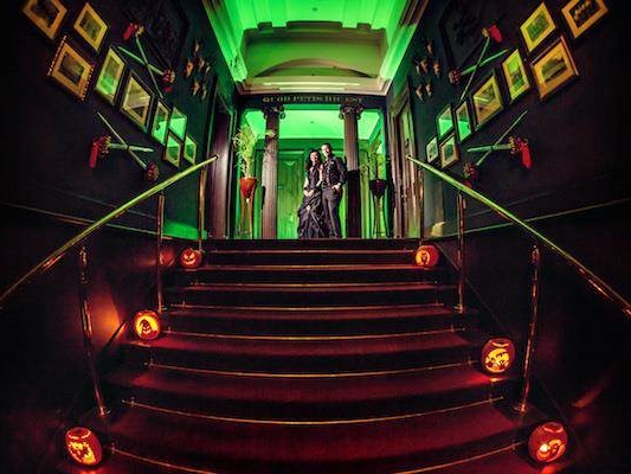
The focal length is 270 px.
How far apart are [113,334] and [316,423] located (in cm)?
163

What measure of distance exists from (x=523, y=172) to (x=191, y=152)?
166 inches

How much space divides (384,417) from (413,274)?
4.66ft

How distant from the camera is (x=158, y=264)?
7.66 feet

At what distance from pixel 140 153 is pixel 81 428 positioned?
248 centimetres

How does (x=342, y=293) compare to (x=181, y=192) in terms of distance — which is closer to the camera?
(x=342, y=293)

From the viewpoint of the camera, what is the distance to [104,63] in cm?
241

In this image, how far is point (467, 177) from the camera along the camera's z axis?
3024 mm

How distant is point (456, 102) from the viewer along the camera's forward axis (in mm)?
3472

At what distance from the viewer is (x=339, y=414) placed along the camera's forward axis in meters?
1.55

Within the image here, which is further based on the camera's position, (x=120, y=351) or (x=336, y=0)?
(x=336, y=0)

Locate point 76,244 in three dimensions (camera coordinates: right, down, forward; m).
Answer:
(-1.32, 0.04, 1.57)

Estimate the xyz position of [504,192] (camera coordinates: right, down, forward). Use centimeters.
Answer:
(178, -42, 251)

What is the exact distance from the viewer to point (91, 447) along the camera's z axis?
55.9 inches

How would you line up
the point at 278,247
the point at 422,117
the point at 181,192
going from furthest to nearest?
the point at 422,117, the point at 181,192, the point at 278,247

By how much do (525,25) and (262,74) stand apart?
5820 millimetres

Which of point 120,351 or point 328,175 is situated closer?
point 120,351

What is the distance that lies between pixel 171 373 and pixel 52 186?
4.72ft

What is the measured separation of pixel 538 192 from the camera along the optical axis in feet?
6.83

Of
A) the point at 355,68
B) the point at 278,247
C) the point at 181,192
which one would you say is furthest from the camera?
the point at 355,68

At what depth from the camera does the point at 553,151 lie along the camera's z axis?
1.97m

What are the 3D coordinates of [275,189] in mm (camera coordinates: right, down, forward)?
(-968, -1165, 6721)

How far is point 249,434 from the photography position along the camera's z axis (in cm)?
150
